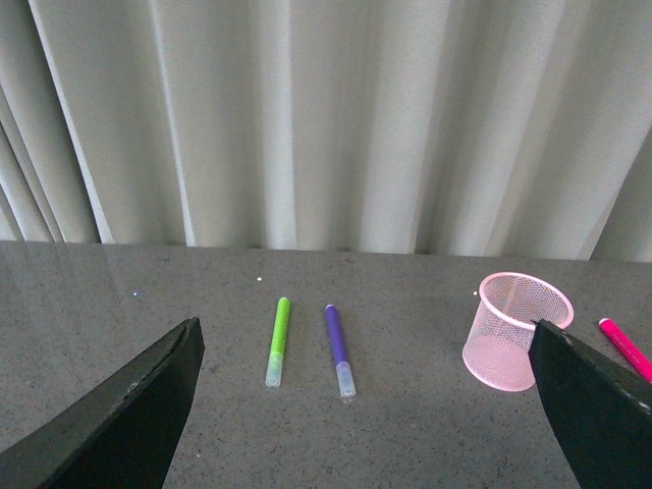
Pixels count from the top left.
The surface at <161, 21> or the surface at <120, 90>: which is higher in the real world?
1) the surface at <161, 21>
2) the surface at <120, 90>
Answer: 1
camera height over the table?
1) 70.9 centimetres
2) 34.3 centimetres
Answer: 2
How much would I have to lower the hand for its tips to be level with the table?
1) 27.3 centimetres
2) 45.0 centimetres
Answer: 1
